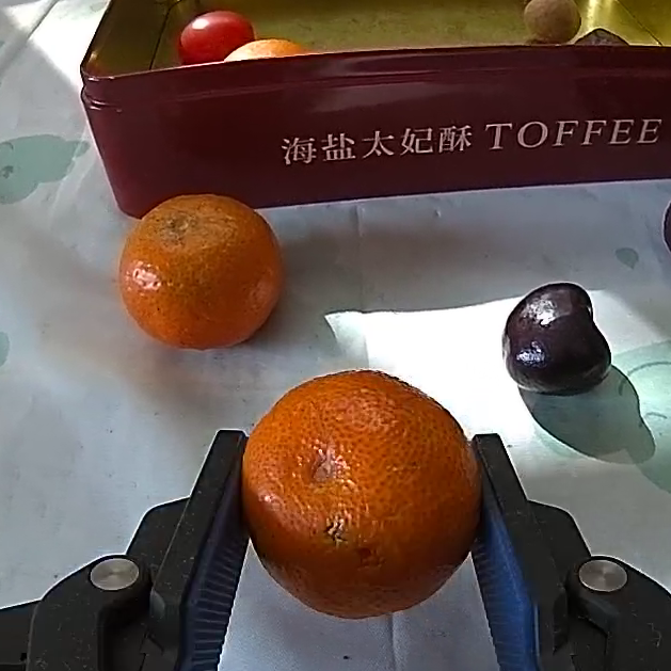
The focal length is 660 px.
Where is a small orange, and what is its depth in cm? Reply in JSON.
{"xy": [361, 488], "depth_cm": 9.4}
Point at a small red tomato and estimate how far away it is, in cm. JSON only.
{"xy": [212, 35], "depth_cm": 23.6}
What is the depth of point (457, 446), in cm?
10.2
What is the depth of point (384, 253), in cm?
18.9
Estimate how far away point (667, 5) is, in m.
0.262
